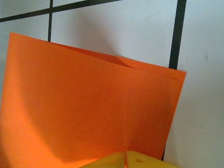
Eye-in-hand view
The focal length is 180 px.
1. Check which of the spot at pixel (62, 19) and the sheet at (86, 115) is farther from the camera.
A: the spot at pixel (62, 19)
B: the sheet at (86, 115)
A
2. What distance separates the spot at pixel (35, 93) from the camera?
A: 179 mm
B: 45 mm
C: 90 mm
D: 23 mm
C
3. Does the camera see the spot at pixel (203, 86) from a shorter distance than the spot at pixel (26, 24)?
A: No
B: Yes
B
